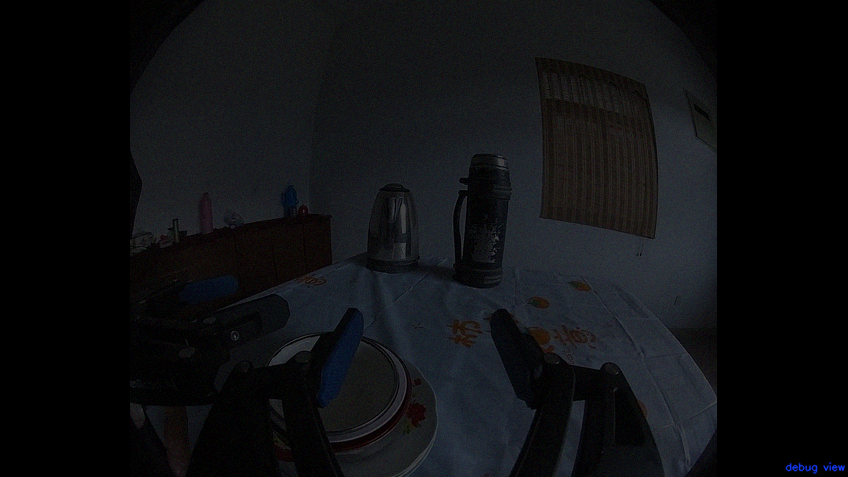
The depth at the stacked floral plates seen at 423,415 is 0.5 ft.
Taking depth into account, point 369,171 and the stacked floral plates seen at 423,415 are 7.3 ft apart.
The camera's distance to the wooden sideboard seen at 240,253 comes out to 4.7 ft.
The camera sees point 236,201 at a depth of 5.4 ft.
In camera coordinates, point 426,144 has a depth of 6.0 ft.
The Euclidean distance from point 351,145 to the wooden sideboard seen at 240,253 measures 5.1 ft.
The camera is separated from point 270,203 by 6.7 ft.
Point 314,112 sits 7.5 ft from the camera.
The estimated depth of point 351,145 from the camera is 7.0 ft.
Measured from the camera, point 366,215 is 7.3 ft away.
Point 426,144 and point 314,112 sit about 5.8 ft from each other.
